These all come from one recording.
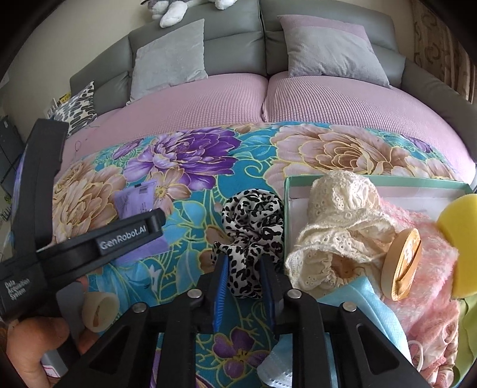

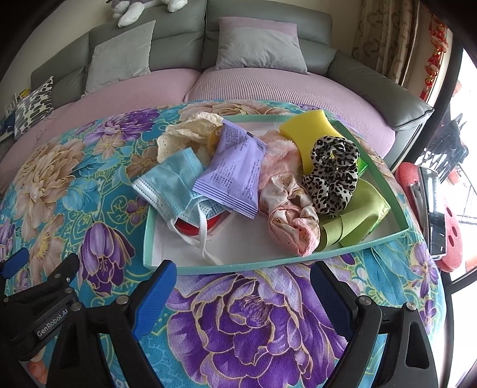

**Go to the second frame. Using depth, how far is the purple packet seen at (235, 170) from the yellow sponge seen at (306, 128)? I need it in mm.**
129

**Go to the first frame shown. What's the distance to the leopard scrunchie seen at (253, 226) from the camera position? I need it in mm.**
141

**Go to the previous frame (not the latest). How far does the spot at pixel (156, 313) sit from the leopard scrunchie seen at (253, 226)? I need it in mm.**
95

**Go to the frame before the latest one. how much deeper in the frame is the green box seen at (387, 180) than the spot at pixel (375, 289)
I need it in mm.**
57

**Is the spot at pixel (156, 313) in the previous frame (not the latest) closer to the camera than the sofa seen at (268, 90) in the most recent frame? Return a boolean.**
True

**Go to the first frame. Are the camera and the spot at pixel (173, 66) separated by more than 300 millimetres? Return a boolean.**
True

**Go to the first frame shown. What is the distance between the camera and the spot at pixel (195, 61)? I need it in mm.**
548

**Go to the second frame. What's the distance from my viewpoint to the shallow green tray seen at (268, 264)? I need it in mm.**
148

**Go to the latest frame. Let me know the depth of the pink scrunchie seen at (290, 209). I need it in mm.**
168

